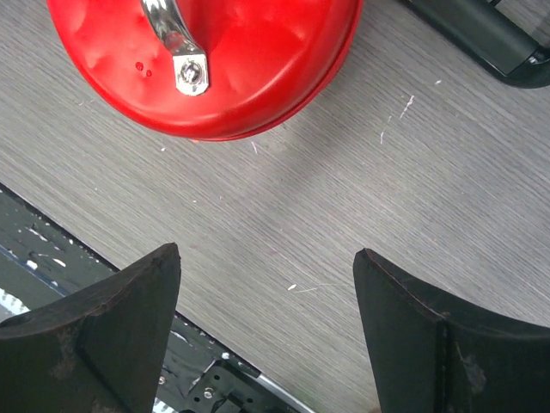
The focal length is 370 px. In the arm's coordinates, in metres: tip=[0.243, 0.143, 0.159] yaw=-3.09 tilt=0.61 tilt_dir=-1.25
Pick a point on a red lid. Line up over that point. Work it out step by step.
Red lid: pixel (273, 43)
Going straight down, the gripper lands at: (303, 180)
Error right in the image ≈ 0.007 m, after correcting for the viewing angle (in raw pixels, the point is left of the landing spot)
Error up in the image ≈ 0.076 m
Image right, in the arm's axes = (cos(yaw), sin(yaw)) = (cos(-3.09), sin(-3.09)) = (-0.999, -0.052)
Image up, in the arm's axes = (-sin(yaw), cos(yaw)) = (0.052, -0.999)
Move = error right * image right + error up * image up = 0.007 * (-0.999, -0.052) + 0.076 * (0.052, -0.999) = (-0.003, -0.076) m
Target = tip + move = (0.243, 0.143) + (-0.003, -0.076) = (0.240, 0.067) m
Distance to move = sqrt((-0.003)^2 + (-0.076)^2) = 0.076 m
Lined up to begin with (within 0.02 m)? 0.076 >= 0.02, so no
